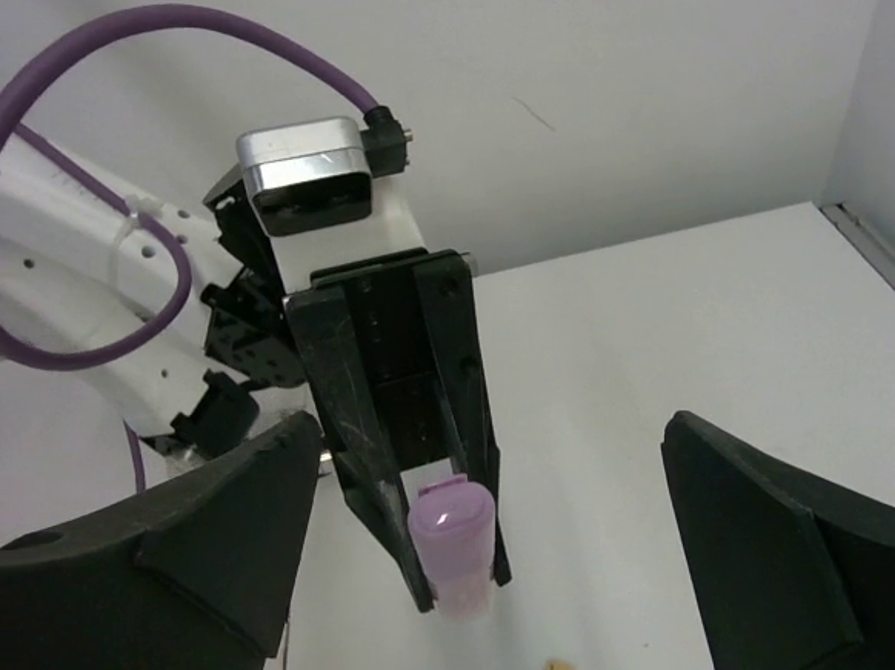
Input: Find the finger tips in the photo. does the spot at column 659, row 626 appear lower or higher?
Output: lower
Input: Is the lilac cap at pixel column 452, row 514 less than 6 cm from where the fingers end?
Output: yes
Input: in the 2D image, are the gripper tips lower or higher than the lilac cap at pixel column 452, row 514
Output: higher
